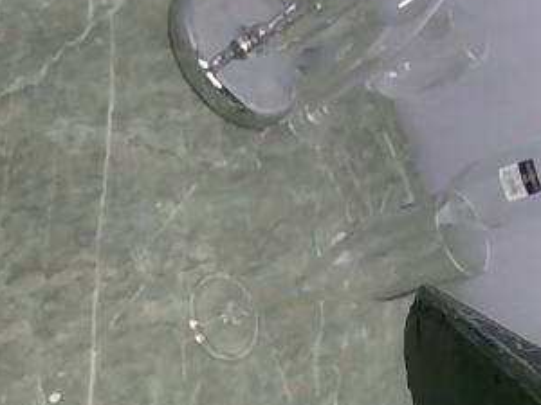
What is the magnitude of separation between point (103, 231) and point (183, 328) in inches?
3.61

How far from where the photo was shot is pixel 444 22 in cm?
64.6

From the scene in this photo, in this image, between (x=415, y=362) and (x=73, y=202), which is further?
(x=73, y=202)

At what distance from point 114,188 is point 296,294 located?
0.633 ft

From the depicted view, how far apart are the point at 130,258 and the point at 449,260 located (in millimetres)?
220

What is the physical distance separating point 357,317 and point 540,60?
1.126 ft

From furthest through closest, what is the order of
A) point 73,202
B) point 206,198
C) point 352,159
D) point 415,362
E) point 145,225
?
1. point 352,159
2. point 206,198
3. point 145,225
4. point 73,202
5. point 415,362

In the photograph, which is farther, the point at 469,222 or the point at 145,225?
the point at 145,225

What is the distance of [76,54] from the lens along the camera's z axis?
0.57 m

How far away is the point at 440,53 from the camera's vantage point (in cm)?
64.9

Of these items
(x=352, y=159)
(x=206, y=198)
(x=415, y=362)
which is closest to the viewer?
(x=415, y=362)

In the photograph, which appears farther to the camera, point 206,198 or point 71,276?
point 206,198

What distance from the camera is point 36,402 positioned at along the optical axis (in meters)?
0.46

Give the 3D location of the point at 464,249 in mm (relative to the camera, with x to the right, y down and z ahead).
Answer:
(114, 28, 473)

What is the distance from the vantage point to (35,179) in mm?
511

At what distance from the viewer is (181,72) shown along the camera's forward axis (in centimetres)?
65.3

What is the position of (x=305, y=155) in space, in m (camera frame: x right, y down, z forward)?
(0.031, -0.044, 0.740)

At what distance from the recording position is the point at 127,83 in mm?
604

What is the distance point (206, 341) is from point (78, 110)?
19.4 centimetres

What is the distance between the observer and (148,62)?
0.63 metres

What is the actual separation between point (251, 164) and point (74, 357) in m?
0.25

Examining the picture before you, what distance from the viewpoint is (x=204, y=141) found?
25.44 inches

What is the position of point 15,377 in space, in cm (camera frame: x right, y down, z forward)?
(-15.3, 10.5, 45.5)
